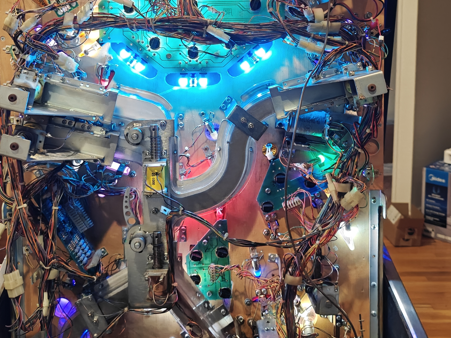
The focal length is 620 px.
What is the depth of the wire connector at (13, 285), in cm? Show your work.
Edge pixels: (13, 270), (13, 298)
Real size ≈ 4.2 cm
Size in pixels = 298 - 270 = 28 px
Distance from the camera = focal length × real size / size in pixels = 620 × 4.2 / 28 = 93.0 cm
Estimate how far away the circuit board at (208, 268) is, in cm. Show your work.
Edge pixels: (219, 219), (227, 306)
Real size ≈ 13.6 cm
Size in pixels = √((227 - 219)² + (306 - 219)²) = 87 px
Distance from the camera = focal length × real size / size in pixels = 620 × 13.6 / 87 = 96.9 cm
